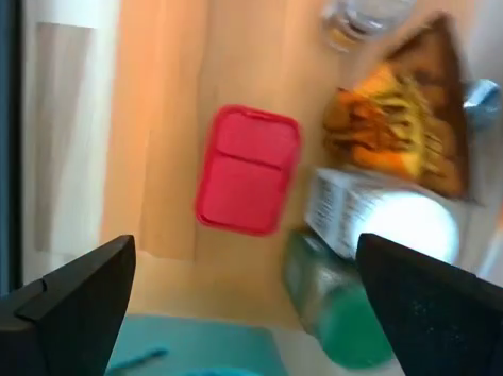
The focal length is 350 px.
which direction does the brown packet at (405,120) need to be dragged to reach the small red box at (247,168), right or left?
Left
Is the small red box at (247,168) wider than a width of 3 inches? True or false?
False
